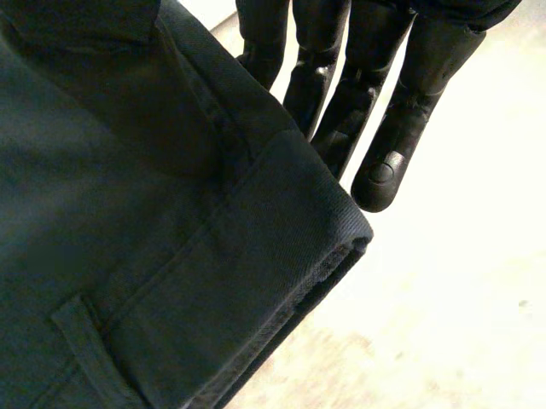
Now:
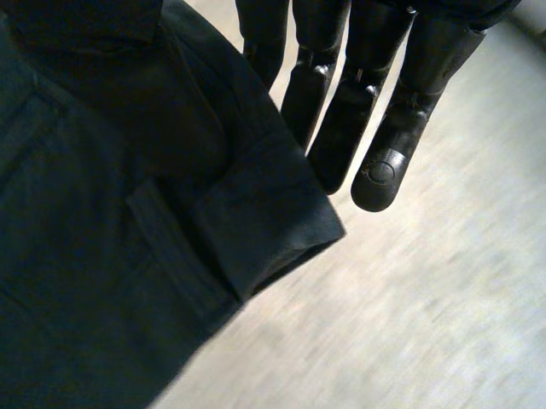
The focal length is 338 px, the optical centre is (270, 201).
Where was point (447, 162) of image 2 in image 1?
[536, 146]
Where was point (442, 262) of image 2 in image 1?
[536, 256]
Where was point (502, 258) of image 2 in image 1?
out of view
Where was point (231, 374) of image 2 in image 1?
[333, 371]
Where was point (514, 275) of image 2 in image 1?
out of view
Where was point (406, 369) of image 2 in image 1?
[501, 366]
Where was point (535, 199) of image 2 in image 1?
out of view
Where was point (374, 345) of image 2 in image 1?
[464, 344]
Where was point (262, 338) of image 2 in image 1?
[356, 341]
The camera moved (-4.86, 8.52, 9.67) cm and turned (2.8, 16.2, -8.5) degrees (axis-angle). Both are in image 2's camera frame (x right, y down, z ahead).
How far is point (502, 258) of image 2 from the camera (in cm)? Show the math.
Match in image 1: out of view, so can't triangulate
Depth ≈ 72.7 cm
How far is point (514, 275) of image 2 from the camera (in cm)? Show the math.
Match in image 1: out of view, so can't triangulate
Depth ≈ 71.2 cm
